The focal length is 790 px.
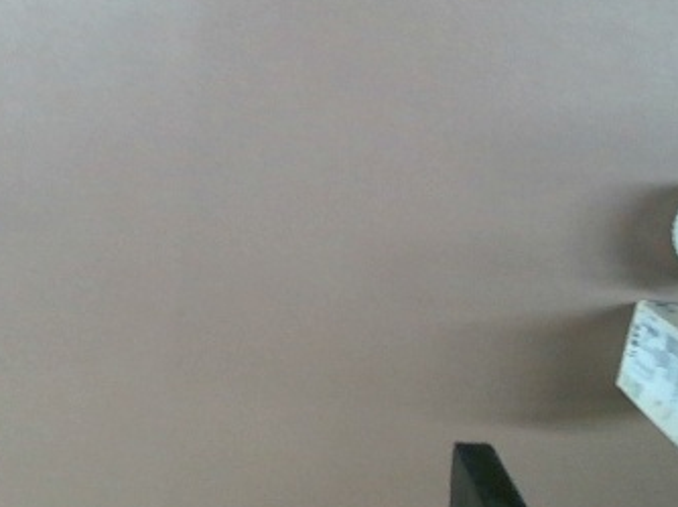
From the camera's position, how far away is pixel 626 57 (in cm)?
57.6

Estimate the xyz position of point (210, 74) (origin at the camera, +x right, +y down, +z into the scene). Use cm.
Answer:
(-9.6, -13.4, 57.2)

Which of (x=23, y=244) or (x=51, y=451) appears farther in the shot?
(x=51, y=451)

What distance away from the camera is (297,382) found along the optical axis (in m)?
0.638

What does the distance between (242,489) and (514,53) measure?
408 mm

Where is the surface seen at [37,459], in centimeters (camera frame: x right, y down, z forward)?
(-25.3, 17.2, 65.3)

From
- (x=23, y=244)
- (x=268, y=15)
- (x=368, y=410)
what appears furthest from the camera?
(x=368, y=410)

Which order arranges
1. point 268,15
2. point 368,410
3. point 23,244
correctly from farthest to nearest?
point 368,410
point 23,244
point 268,15

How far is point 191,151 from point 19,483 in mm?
323

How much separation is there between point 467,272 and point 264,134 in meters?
0.188

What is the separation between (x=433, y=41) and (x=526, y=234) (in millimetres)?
162

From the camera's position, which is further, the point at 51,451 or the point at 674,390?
the point at 51,451

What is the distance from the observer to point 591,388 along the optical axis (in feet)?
2.115

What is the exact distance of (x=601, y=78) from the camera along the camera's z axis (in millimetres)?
580

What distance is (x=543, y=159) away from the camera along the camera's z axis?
0.595 m

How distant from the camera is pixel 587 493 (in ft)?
2.196

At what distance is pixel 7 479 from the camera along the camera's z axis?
65.7 cm

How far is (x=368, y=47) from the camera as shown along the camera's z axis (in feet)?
1.869

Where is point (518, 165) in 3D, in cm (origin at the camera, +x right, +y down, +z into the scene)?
(13.2, -6.7, 59.5)

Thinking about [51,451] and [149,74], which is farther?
[51,451]

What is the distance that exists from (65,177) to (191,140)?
0.338 ft

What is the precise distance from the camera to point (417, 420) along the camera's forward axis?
25.54 inches

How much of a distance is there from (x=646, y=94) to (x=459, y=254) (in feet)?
0.585
